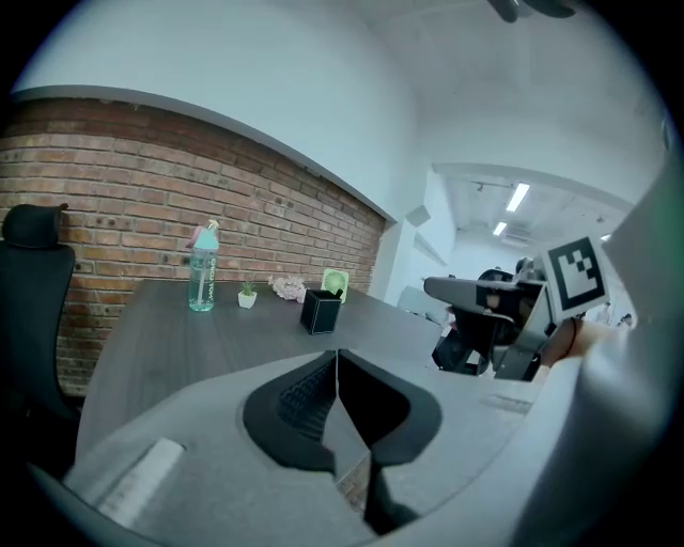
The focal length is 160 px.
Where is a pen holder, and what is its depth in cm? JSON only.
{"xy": [322, 305], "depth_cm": 46.9}
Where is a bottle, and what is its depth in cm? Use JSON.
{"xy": [205, 246], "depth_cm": 37.8}
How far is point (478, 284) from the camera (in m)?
0.130
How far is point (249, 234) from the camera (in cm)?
72.4
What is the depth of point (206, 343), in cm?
29.6
